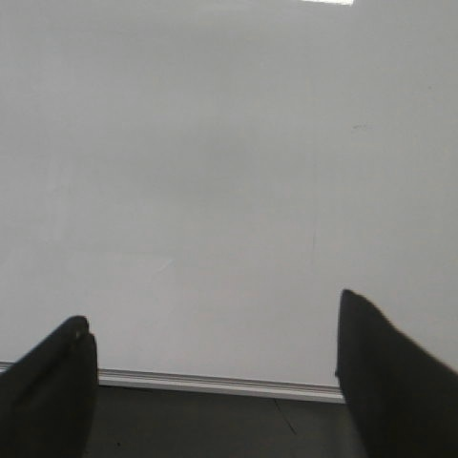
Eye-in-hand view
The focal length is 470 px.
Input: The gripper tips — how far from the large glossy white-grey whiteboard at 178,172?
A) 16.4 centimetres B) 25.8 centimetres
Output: B) 25.8 centimetres
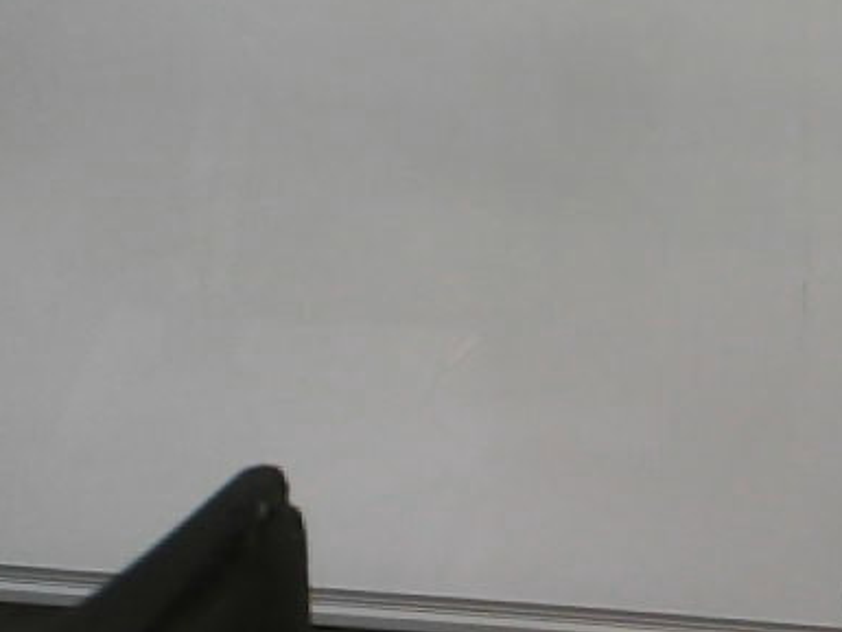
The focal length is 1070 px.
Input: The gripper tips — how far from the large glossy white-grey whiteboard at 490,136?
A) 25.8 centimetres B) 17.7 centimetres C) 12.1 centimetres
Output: A) 25.8 centimetres
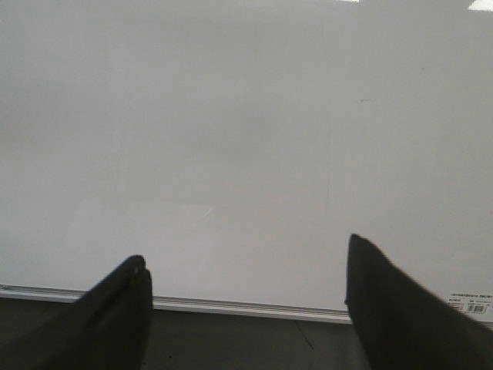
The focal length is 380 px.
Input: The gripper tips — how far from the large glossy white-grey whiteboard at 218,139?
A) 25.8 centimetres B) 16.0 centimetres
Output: A) 25.8 centimetres
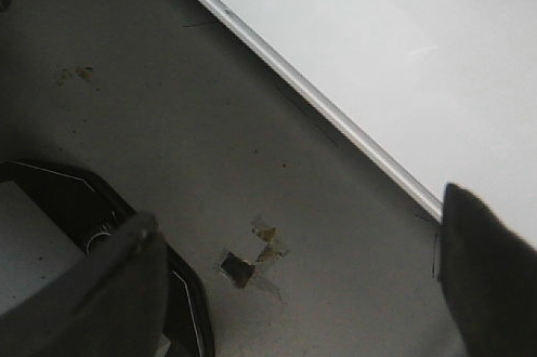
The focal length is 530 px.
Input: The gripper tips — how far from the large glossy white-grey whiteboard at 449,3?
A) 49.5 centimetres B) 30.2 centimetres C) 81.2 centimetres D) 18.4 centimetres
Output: B) 30.2 centimetres
